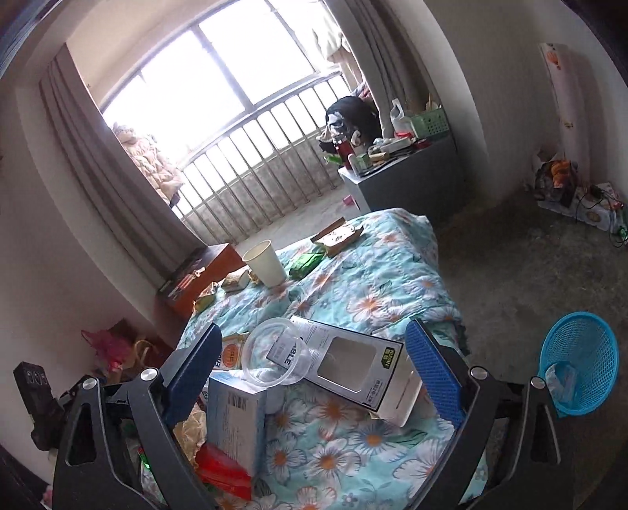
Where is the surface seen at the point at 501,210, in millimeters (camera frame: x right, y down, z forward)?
(989, -256, 948)

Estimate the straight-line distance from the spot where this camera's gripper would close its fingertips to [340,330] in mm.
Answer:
180

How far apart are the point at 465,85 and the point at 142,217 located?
1.942 m

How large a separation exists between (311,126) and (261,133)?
0.480m

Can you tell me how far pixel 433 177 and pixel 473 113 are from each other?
0.406 m

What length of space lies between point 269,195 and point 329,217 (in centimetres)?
81.5

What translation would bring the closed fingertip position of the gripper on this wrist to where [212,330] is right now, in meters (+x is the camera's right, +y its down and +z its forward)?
(-0.046, -0.004, -0.029)

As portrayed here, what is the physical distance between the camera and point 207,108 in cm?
194.5

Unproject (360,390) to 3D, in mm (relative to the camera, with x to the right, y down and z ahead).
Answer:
(53, 142, 232)

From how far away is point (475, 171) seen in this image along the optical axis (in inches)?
41.07

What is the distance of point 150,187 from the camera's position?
3.781 ft

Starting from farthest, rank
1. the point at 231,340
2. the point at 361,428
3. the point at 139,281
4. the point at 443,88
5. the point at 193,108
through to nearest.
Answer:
the point at 193,108
the point at 139,281
the point at 443,88
the point at 231,340
the point at 361,428

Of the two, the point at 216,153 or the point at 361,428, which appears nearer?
the point at 361,428

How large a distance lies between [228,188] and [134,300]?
150.2 cm

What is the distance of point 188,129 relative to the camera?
2009 millimetres

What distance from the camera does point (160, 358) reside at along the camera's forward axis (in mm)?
1171

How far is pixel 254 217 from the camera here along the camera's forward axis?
2.492m

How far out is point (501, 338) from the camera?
1.885 ft

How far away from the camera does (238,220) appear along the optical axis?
249.0 cm

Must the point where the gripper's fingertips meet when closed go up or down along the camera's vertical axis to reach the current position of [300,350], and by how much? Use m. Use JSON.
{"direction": "down", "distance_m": 0.077}

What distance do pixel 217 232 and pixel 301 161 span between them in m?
1.189

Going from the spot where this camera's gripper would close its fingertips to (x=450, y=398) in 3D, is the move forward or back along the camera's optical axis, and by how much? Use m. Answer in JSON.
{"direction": "back", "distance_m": 0.067}

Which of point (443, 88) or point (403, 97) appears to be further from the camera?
point (403, 97)

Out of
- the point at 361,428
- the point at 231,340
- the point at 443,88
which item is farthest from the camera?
the point at 443,88

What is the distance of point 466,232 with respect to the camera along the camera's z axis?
100.2cm

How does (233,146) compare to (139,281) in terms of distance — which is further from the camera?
(233,146)

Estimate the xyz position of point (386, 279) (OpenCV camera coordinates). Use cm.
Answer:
(11.6, 3.2, 36.3)
